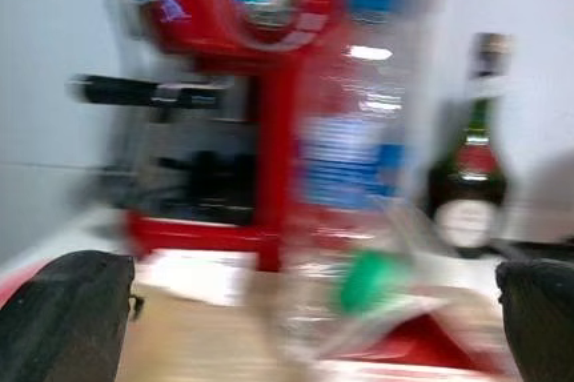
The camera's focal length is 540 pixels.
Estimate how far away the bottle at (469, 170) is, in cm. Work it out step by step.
True span ≈ 23.5 cm
Edge pixels: (453, 246), (499, 34)
Apparent span = √((499 - 453)² + (246 - 34)²) = 217 px
Distance from the camera = focal length × true span / apparent span = 540 × 23.5 / 217 = 58.5 cm
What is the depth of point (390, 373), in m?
0.184
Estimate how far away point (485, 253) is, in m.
0.609
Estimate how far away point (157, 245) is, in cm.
47.2
